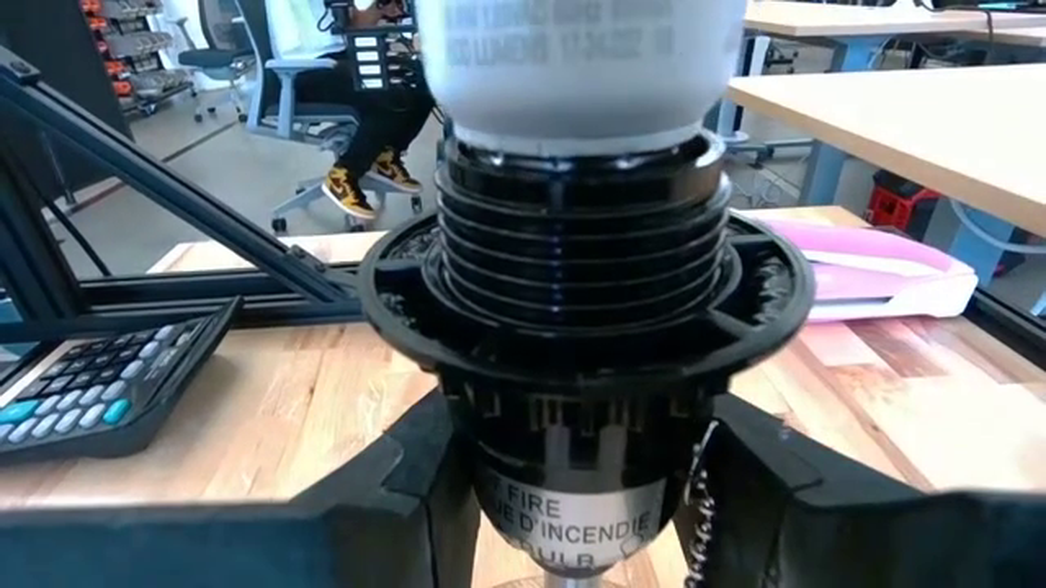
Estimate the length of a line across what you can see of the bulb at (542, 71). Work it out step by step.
Physical span ≈ 3.7 cm
Edge pixels: (425, 71), (734, 71)
Span in the image = 734 − 425 = 309 px
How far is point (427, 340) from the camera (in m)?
0.07
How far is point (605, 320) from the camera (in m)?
0.07
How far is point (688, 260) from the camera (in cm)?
6.5
